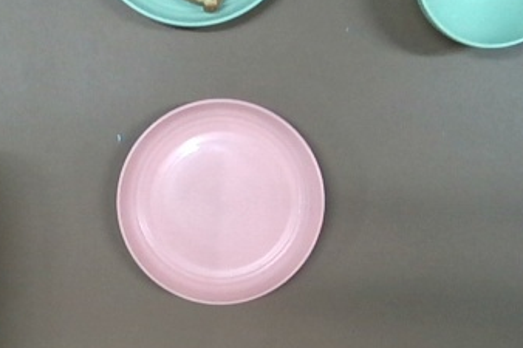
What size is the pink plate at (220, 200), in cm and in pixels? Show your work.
Actual size ≈ 20.2 cm
Opposite edges: (116, 201), (325, 201)
Apparent size = 325 - 116 = 209 px
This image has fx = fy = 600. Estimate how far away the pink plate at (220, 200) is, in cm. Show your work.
Depth = focal length × actual size / apparent size = 600 × 20.2 / 209 = 58.0 cm
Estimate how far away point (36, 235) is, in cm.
61.9
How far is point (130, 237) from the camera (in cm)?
59.3
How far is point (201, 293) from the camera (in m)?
0.606
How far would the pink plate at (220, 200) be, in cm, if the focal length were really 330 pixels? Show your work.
Depth = focal length × actual size / apparent size = 330 × 20.2 / 209 = 31.9 cm
